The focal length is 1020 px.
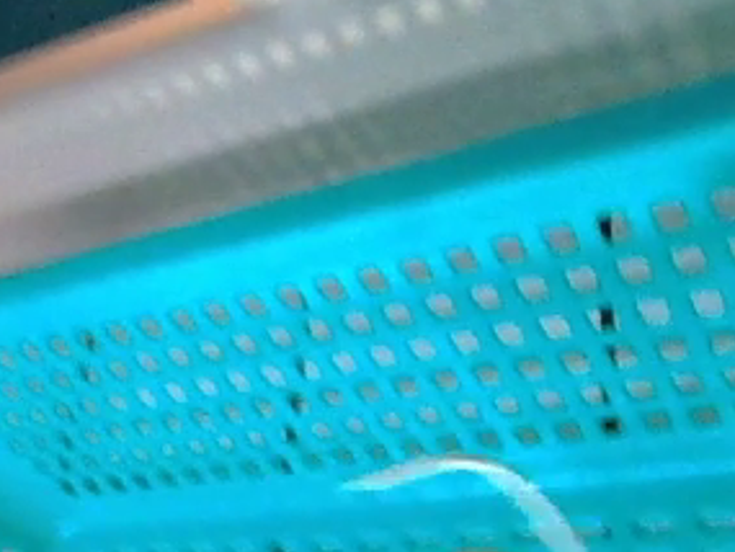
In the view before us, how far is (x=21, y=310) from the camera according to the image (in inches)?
10.31

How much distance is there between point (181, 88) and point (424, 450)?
0.129 m

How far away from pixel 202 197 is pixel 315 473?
0.116 metres

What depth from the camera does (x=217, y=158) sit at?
34.2cm

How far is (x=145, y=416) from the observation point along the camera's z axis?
293 millimetres

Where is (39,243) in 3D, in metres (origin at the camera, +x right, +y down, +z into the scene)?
(-0.137, -0.013, 0.412)

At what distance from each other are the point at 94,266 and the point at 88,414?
6.3cm

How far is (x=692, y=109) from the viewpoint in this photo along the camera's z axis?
19.7cm

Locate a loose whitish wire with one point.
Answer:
(542,517)

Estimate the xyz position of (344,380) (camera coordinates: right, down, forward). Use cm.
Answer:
(-0.7, 2.7, 26.6)

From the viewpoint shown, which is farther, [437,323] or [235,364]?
[235,364]

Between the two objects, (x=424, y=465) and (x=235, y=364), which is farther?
(x=424, y=465)

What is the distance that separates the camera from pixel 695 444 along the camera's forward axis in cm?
26.1

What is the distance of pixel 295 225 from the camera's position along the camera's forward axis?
226 mm

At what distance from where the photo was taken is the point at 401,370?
0.851 ft

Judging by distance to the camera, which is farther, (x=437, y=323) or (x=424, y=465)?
(x=424, y=465)

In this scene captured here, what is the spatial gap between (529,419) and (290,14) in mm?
123

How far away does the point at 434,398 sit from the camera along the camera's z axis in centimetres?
26.8
